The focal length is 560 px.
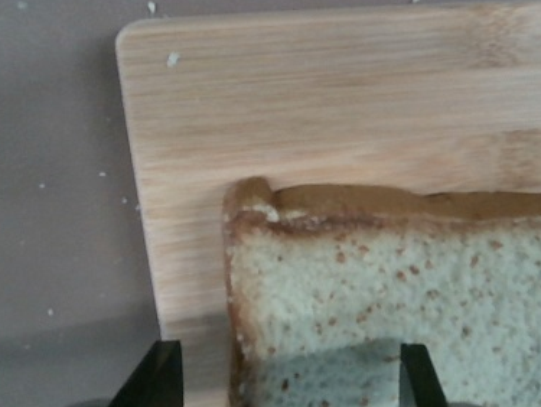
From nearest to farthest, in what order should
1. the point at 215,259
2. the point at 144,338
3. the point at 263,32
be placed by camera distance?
the point at 263,32, the point at 215,259, the point at 144,338

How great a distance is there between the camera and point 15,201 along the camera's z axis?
16.3 cm

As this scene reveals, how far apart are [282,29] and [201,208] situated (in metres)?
0.053

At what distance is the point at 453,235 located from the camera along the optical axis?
0.474 ft

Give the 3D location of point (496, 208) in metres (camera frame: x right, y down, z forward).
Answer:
(0.064, 0.001, 0.151)

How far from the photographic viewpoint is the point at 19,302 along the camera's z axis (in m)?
0.174

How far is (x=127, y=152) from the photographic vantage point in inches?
6.35

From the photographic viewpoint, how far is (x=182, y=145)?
0.149 m

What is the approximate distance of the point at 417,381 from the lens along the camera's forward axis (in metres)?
0.132

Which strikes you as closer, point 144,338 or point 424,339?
point 424,339

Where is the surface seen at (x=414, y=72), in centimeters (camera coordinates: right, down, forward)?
(3.9, -3.6, 14.7)

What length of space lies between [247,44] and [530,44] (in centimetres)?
7.9

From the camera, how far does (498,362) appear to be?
6.37 inches

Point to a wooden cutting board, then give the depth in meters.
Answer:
[443,108], 0.152 meters

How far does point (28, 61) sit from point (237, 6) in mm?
56

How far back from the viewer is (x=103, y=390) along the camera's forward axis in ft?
0.619

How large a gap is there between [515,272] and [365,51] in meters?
0.074

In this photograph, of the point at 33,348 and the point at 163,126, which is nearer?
the point at 163,126
